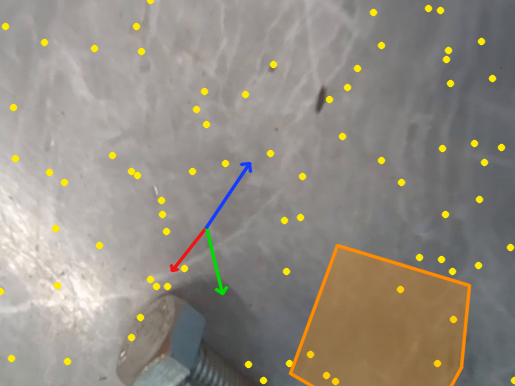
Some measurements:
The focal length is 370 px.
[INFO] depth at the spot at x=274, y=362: 12 centimeters.
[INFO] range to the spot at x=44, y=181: 9 centimeters.
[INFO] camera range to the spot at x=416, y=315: 12 centimeters.
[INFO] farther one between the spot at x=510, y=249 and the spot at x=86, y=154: The spot at x=510, y=249.
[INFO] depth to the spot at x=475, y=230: 12 centimeters.
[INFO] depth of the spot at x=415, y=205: 11 centimeters.
